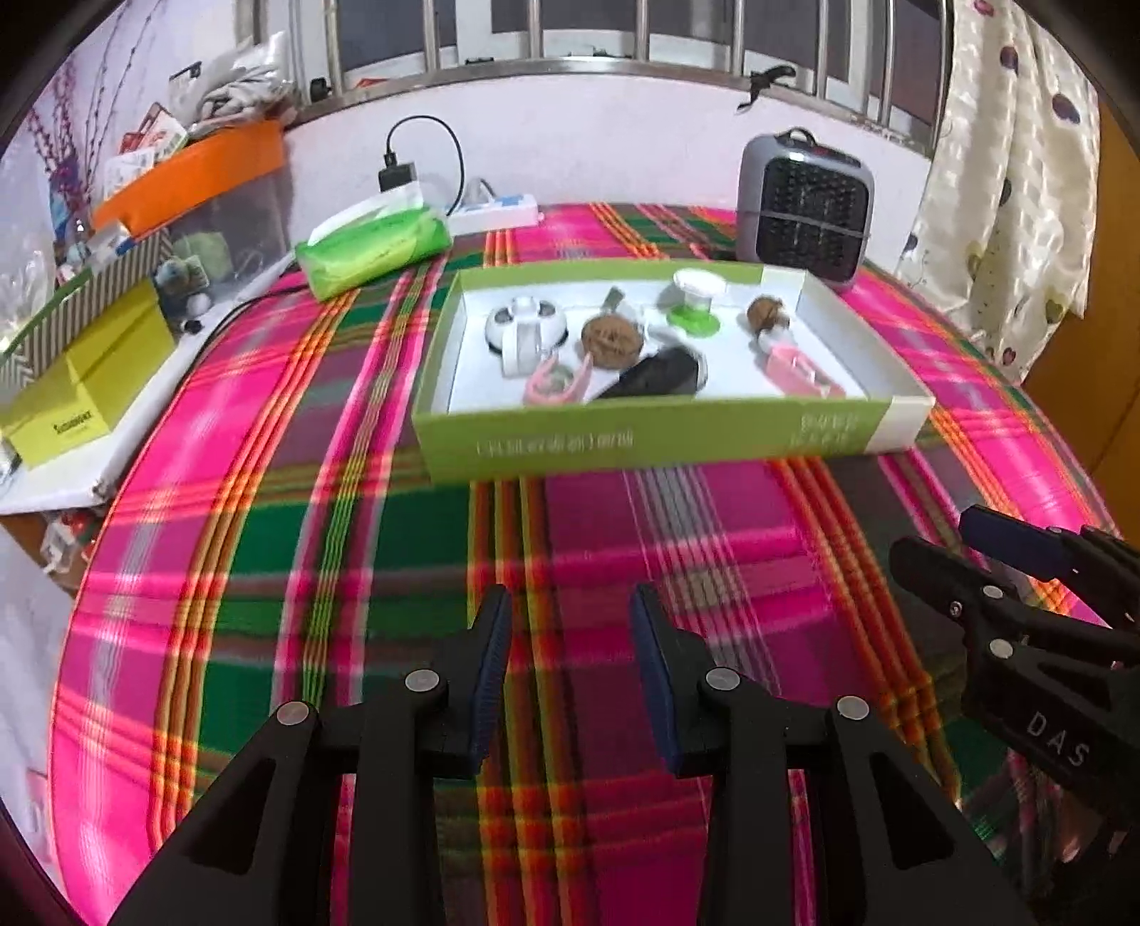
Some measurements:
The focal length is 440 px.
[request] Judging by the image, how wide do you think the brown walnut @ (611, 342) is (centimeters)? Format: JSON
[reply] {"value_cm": 3.1}
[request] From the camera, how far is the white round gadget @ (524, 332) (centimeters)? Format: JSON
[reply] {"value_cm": 20.2}
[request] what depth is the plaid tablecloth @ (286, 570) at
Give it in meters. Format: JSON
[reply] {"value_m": 0.148}
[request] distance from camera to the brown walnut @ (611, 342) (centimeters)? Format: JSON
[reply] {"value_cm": 20.7}
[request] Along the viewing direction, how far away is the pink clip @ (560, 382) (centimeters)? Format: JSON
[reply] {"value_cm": 20.4}
